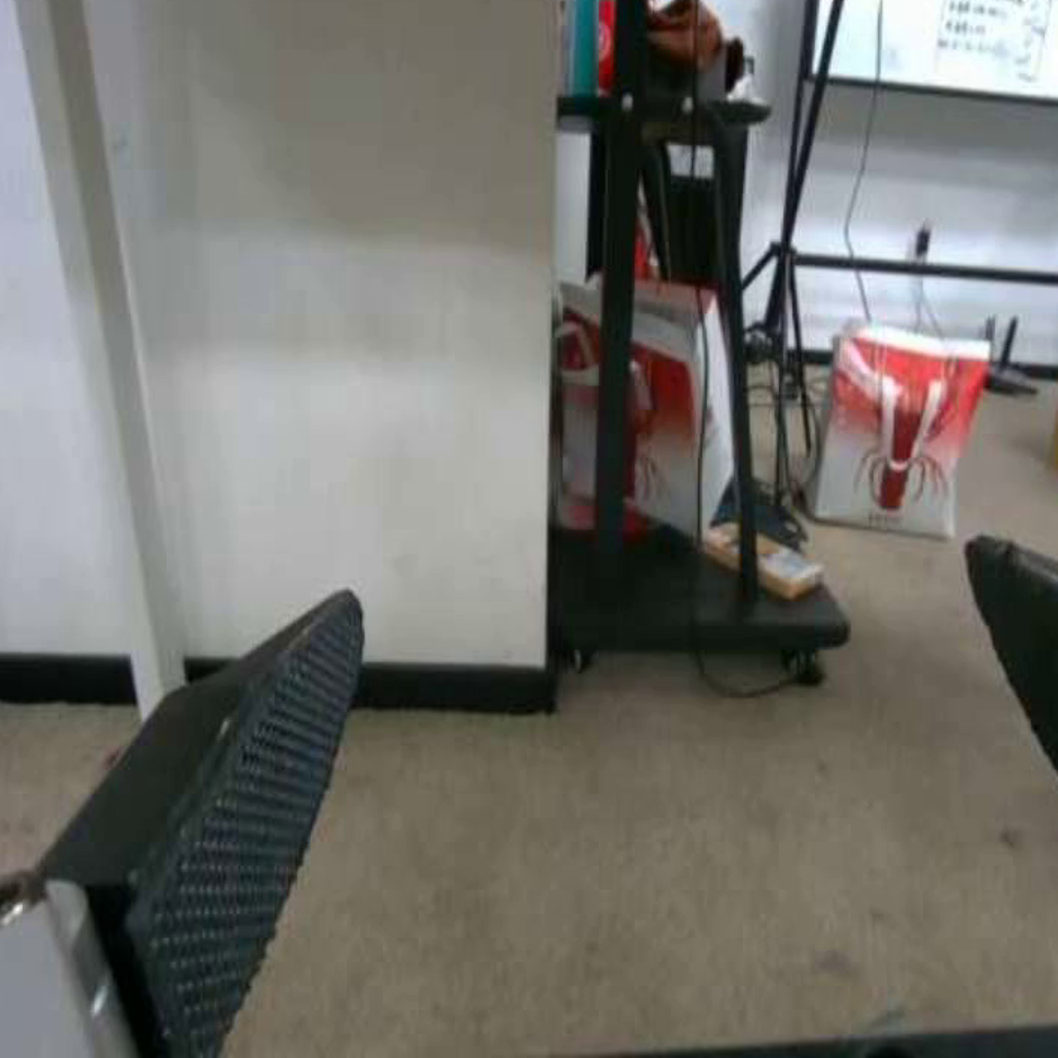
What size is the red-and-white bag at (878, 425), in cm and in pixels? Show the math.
Actual span ≈ 27.1 cm
Endpoints: (822, 416), (964, 441)
Span in the image = √((964 − 822)² + (441 − 416)²) = 144 px
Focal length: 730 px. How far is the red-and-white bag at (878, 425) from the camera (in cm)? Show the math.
Distance = focal length × actual span / span in the image = 730 × 27.1 / 144 = 137.4 cm
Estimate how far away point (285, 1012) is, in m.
0.582
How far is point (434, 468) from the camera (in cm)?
83.0
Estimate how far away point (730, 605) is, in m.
1.020
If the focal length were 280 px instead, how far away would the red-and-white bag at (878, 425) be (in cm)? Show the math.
Distance = focal length × actual span / span in the image = 280 × 27.1 / 144 = 52.7 cm
